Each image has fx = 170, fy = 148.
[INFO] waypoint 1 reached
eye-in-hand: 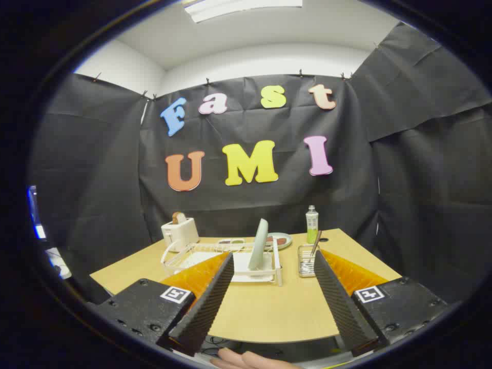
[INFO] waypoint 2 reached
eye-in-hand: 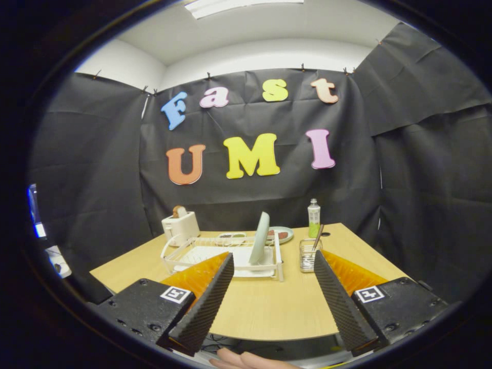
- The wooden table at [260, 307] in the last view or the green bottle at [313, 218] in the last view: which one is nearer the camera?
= wooden table
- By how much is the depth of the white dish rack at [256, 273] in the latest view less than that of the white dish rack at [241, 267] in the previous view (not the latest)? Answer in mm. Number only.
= 101
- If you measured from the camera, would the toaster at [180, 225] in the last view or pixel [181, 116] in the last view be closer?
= toaster at [180, 225] in the last view
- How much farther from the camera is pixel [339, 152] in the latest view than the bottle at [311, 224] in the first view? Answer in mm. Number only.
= 248
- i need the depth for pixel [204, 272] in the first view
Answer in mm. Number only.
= 109
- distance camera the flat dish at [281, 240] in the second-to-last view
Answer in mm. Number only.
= 772
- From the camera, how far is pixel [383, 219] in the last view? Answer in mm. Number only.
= 809
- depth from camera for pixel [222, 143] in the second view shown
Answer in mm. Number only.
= 1092
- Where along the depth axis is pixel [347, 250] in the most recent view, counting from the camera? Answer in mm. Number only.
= 489
